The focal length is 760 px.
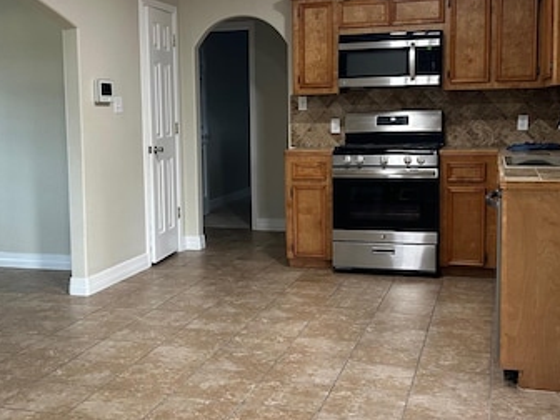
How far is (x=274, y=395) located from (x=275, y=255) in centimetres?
316

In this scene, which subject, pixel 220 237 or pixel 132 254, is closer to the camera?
pixel 132 254

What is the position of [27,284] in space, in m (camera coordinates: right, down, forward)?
(-1.87, 0.55, 5.52)

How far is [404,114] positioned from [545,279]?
296 centimetres

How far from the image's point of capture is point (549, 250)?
339 centimetres

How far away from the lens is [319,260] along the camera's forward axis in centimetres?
602

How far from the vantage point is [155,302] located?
4966mm

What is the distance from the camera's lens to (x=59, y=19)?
190 inches

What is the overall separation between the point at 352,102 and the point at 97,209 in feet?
7.81

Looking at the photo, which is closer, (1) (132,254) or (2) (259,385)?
(2) (259,385)

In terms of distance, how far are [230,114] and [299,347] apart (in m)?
5.82

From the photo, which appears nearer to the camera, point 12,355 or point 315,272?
point 12,355

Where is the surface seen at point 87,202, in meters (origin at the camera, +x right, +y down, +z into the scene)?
(-1.33, -0.05, 5.15)

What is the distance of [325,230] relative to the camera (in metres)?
5.95

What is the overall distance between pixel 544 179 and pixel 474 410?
104 centimetres

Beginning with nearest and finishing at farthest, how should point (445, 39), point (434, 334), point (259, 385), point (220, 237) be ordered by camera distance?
point (259, 385), point (434, 334), point (445, 39), point (220, 237)

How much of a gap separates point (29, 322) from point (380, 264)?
2.60 meters

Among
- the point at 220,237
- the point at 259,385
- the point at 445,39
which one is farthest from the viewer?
the point at 220,237

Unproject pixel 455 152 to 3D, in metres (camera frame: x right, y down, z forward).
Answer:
(1.27, -0.42, 5.60)

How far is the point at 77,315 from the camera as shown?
4.64 meters

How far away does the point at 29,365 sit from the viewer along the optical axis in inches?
147

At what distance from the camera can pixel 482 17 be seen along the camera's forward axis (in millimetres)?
5696

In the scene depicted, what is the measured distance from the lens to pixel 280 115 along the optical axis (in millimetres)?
7605
